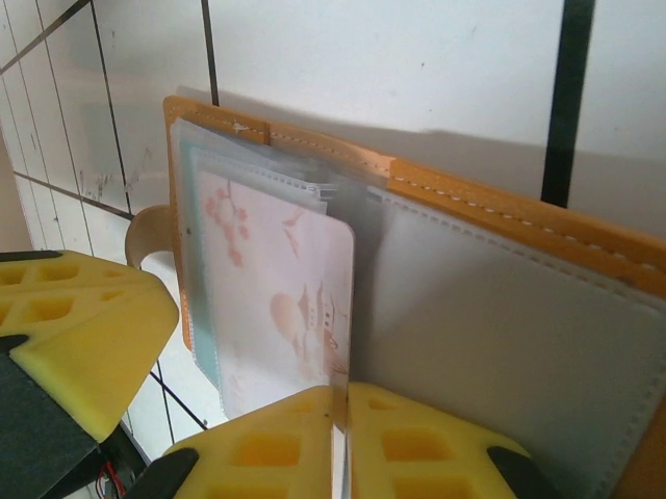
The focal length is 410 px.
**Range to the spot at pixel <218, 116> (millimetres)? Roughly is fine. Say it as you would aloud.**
One hundred nineteen millimetres

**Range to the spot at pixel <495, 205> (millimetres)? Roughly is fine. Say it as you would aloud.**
Sixty-five millimetres

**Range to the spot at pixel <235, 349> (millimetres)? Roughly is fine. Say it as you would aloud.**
One hundred twenty-six millimetres

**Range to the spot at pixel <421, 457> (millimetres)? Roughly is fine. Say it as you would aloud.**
Seventy-one millimetres

